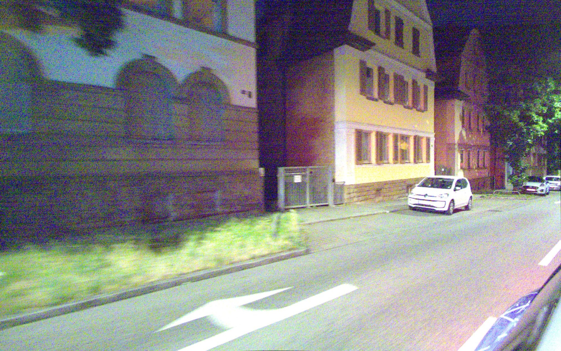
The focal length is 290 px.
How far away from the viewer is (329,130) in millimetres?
13300

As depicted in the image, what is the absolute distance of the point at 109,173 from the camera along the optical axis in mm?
6715

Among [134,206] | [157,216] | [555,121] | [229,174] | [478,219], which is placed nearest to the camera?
[134,206]

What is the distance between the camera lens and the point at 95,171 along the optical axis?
6524mm

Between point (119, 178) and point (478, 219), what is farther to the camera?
point (478, 219)

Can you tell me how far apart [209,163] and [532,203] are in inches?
694

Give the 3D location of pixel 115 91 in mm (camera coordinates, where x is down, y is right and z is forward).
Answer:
(-1791, -3761, 6749)

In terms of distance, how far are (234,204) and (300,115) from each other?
24.1 feet

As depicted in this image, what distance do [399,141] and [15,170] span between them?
1532 cm

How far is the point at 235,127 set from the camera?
8.87 meters

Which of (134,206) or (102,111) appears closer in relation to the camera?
(102,111)

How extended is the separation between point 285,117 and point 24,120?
36.8 feet

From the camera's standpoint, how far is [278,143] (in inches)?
633

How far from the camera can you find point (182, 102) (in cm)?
783

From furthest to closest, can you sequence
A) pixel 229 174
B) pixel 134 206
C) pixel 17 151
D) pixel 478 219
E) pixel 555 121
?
pixel 555 121
pixel 478 219
pixel 229 174
pixel 134 206
pixel 17 151

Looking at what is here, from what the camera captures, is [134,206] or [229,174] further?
[229,174]

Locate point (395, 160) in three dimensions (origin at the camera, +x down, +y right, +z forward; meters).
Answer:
(-0.58, 6.22, 15.24)

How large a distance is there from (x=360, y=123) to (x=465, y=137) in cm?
1381

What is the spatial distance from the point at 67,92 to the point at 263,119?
11464mm

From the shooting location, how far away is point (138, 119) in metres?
7.23

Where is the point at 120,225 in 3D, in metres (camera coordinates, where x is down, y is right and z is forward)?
(1.23, -3.69, 6.87)

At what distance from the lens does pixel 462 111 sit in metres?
21.7

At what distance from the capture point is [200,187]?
26.5ft
